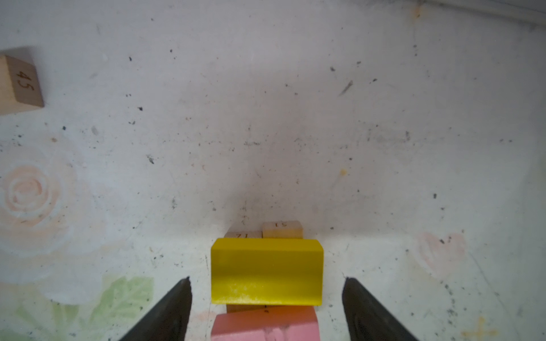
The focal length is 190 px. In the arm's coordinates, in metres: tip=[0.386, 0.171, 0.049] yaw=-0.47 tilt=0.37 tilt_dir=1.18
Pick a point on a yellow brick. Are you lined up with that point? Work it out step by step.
Yellow brick: at (268, 272)
Spot straight below the gripper: (266, 280)
Gap right in the picture ~ 0.001 m
Gap up in the picture ~ 0.004 m
Picture right, in the arm's axes = (cos(yaw), sin(yaw)) = (cos(-0.47), sin(-0.47)) = (0.892, -0.453)
Picture up, in the arm's axes = (-sin(yaw), cos(yaw)) = (0.453, 0.892)
Move = gap right * picture right + gap up * picture up = 0.001 * (0.892, -0.453) + 0.004 * (0.453, 0.892) = (0.003, 0.003) m
New position = tip + move = (0.386, 0.171) + (0.003, 0.003) = (0.389, 0.174) m
Distance to move = sqrt(0.003**2 + 0.003**2) = 0.004 m
Lined up (within 0.02 m)? 0.004 < 0.02, so yes
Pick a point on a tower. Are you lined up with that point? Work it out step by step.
Tower: at (283, 310)
Spot straight below the gripper: (266, 280)
Gap right in the picture ~ 0.011 m
Gap up in the picture ~ -0.024 m
Picture right, in the arm's axes = (cos(yaw), sin(yaw)) = (cos(-0.47), sin(-0.47)) = (0.892, -0.453)
Picture up, in the arm's axes = (-sin(yaw), cos(yaw)) = (0.453, 0.892)
Move = gap right * picture right + gap up * picture up = 0.011 * (0.892, -0.453) + (-0.024) * (0.453, 0.892) = (-0.001, -0.026) m
New position = tip + move = (0.386, 0.171) + (-0.001, -0.026) = (0.385, 0.145) m
Distance to move = sqrt((-0.001)**2 + (-0.026)**2) = 0.026 m
Lined up (within 0.02 m)? 0.026 >= 0.02, so no
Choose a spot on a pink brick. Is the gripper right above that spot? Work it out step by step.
Pink brick: at (266, 327)
Spot straight below the gripper: (266, 280)
Gap right in the picture ~ 0.000 m
Gap up in the picture ~ -0.027 m
Picture right, in the arm's axes = (cos(yaw), sin(yaw)) = (cos(-0.47), sin(-0.47)) = (0.892, -0.453)
Picture up, in the arm's axes = (-sin(yaw), cos(yaw)) = (0.453, 0.892)
Move = gap right * picture right + gap up * picture up = 0.000 * (0.892, -0.453) + (-0.027) * (0.453, 0.892) = (-0.012, -0.024) m
New position = tip + move = (0.386, 0.171) + (-0.012, -0.024) = (0.374, 0.147) m
Distance to move = sqrt((-0.012)**2 + (-0.024)**2) = 0.027 m
Lined up (within 0.02 m)? 0.027 >= 0.02, so no
